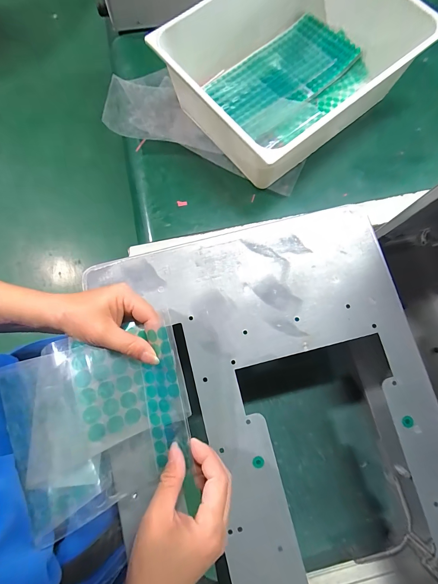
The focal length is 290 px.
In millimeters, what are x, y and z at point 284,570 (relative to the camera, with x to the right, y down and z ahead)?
(64, 271, 278)

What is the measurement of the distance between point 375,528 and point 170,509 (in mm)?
346

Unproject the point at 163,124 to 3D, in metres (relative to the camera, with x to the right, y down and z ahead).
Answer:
(-0.101, -0.306, 0.523)

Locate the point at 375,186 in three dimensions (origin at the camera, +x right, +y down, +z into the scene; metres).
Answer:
(0.269, -0.181, 0.494)

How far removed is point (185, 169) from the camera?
0.506 metres

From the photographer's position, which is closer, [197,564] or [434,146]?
[197,564]

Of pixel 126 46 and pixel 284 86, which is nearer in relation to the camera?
pixel 284 86

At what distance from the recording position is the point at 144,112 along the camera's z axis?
1.680 ft

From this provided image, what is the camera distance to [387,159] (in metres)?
0.508

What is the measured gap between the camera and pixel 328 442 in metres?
0.420

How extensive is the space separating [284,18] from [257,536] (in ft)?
2.647

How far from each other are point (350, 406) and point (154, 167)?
0.511 meters

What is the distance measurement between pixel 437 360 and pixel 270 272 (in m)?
0.329

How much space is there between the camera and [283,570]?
0.279m

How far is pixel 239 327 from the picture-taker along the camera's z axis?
0.320m

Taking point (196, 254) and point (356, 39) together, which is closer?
point (196, 254)

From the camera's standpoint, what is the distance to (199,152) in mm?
509

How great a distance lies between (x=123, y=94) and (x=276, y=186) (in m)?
0.329

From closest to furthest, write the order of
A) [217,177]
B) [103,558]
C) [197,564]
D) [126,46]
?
[197,564]
[103,558]
[217,177]
[126,46]

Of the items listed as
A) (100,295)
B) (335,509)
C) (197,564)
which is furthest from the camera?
(335,509)

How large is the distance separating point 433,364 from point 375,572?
293 mm

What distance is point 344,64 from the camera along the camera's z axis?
1.728 ft

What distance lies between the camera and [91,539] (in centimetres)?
27.8
